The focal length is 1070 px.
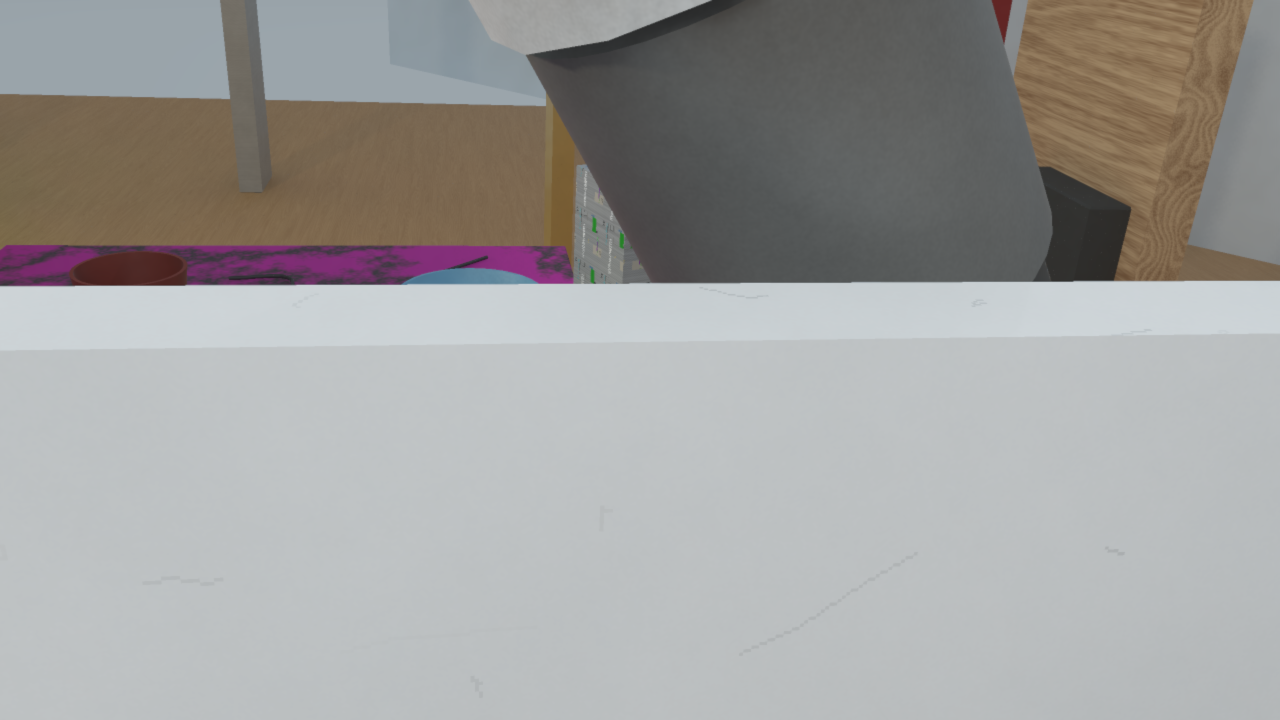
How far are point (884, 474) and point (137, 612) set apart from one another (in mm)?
96

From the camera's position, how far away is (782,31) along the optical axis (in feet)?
0.480

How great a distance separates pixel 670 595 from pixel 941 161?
0.253ft

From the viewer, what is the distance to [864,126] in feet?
0.511

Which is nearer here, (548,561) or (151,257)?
(548,561)

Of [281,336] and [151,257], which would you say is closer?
[281,336]

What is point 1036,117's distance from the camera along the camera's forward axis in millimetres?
2154

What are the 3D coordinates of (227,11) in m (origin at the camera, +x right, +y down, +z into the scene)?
(-1.332, -1.126, 3.461)

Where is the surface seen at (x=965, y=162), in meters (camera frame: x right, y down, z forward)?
(0.050, -0.031, 0.166)

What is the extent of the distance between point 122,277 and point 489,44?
197.65 inches

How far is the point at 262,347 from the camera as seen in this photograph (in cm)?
12.1

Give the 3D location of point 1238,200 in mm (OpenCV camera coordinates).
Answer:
(2006, -535, 3592)

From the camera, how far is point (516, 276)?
1144 mm

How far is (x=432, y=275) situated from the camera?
1.136 m

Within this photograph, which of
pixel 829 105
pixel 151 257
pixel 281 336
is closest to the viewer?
pixel 281 336

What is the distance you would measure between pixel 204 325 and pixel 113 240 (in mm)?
3430

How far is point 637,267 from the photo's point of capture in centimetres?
98.2

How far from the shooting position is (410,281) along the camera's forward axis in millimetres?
1112

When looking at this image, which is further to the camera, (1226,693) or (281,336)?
(1226,693)

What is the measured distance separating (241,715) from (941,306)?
10.8 cm

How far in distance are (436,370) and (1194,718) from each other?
13.3 centimetres

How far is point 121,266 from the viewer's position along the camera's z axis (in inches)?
37.12

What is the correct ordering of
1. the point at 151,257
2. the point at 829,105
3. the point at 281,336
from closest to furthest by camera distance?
the point at 281,336 < the point at 829,105 < the point at 151,257
